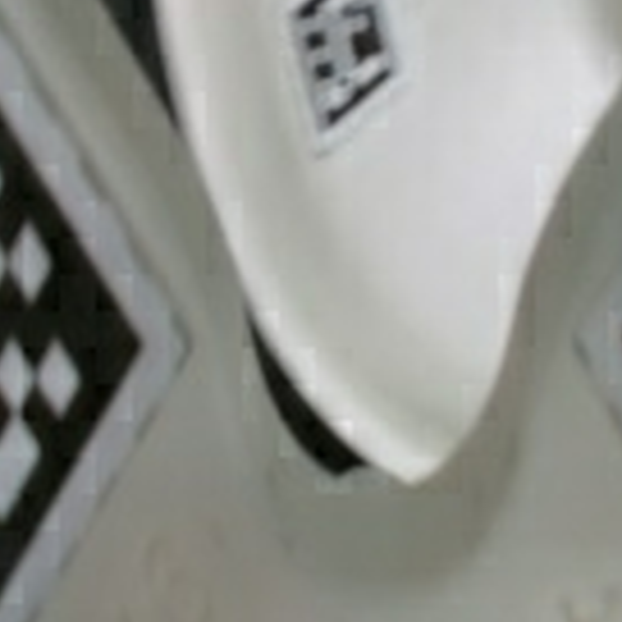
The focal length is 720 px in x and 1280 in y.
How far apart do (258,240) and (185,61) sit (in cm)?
3.1

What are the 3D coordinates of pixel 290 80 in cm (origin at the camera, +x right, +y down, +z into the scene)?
(-0.5, -3.3, 18.5)

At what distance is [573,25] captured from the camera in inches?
7.10

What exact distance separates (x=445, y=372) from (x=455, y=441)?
0.011 meters

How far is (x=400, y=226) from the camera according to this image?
19.4 cm

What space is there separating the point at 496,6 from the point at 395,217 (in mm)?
39

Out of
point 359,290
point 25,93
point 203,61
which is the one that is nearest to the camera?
point 25,93

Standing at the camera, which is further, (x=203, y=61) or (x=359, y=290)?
(x=359, y=290)

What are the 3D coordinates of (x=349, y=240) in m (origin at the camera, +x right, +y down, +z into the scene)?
(0.010, -0.011, 0.194)

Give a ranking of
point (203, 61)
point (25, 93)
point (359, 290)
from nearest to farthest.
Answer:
point (25, 93) < point (203, 61) < point (359, 290)

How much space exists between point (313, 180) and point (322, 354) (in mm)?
26

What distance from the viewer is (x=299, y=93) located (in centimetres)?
18.6

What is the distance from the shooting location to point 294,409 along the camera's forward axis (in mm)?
213

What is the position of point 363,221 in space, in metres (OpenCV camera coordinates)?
(0.014, -0.013, 0.193)

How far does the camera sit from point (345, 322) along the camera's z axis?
7.71 inches

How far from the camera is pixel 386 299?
19.8cm

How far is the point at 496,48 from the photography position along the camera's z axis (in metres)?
0.182

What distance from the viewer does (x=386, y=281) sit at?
0.646ft

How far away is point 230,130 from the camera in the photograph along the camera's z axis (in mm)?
178

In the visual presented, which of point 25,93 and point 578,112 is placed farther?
point 578,112

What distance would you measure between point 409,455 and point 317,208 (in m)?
0.045

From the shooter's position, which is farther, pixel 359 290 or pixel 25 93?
pixel 359 290

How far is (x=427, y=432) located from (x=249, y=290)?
0.055m
